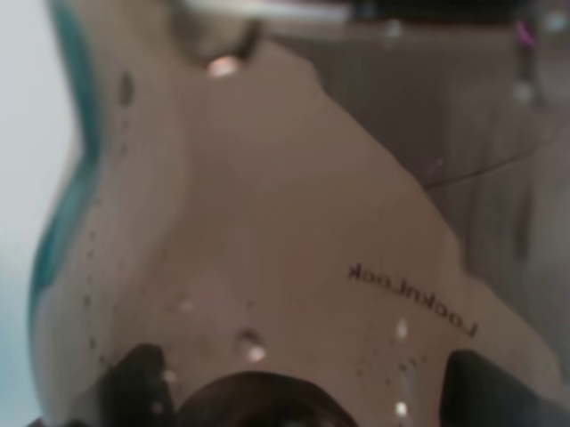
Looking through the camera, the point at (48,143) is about 29 cm away.
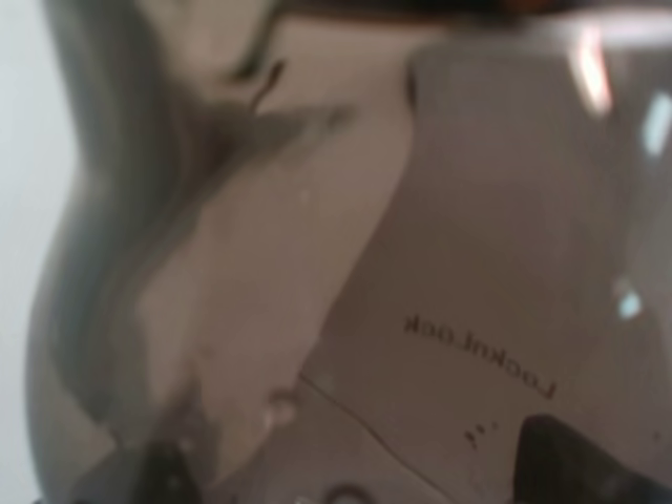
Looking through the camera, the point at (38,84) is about 22 cm away.
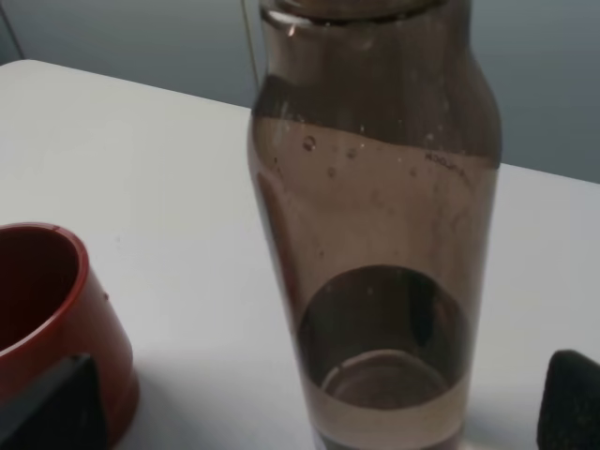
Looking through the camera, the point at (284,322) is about 31 cm away.
